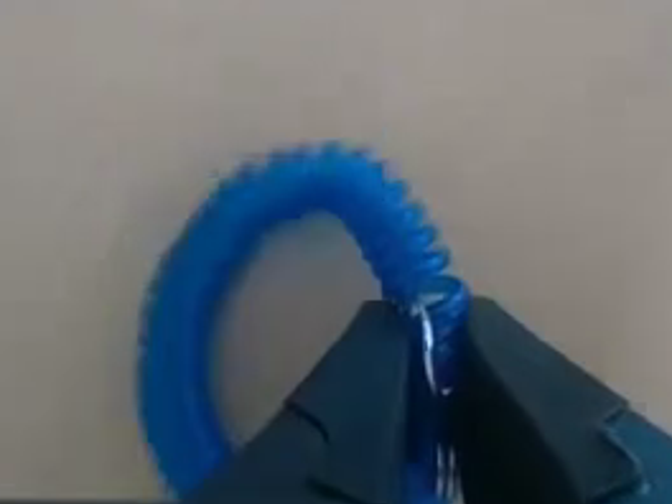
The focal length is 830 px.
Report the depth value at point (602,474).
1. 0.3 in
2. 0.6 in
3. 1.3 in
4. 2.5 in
4
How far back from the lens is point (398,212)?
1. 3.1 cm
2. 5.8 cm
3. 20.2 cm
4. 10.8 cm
4
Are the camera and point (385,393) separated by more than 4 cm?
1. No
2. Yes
2
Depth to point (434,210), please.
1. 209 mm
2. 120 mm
2
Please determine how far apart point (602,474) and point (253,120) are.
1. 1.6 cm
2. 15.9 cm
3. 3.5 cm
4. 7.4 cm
4
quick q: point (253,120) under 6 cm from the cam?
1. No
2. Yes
1
